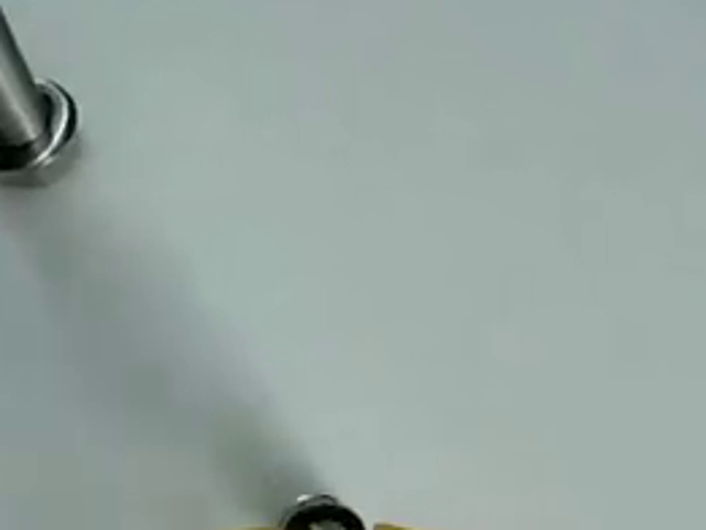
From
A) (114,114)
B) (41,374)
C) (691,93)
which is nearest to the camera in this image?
(41,374)

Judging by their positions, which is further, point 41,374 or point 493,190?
point 493,190

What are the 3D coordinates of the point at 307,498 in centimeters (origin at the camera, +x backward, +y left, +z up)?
(-14.3, 1.1, -6.2)

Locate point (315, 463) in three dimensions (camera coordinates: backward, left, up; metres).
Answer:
(-0.147, 0.010, -0.053)

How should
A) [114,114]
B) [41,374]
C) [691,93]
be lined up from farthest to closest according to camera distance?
[691,93], [114,114], [41,374]

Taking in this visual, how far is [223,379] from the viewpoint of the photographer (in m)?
0.152

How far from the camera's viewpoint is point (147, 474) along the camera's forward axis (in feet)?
0.456

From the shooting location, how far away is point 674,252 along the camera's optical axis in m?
0.194

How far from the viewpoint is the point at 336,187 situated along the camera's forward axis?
7.10 inches

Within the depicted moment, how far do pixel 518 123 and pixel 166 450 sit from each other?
0.163 meters

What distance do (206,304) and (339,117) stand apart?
79mm

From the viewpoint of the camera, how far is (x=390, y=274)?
0.172 m

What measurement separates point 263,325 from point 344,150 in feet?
0.214

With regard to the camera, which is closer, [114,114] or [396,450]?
[396,450]

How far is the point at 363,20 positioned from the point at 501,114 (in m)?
0.065

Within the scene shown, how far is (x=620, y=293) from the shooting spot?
0.599ft

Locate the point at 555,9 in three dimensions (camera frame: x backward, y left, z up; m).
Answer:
(-0.236, -0.096, 0.118)

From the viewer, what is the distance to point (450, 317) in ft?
0.556

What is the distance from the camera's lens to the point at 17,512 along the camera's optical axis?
0.128m

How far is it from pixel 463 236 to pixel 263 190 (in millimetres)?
65

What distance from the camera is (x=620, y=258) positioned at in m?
0.188

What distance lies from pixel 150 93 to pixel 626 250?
0.177 meters
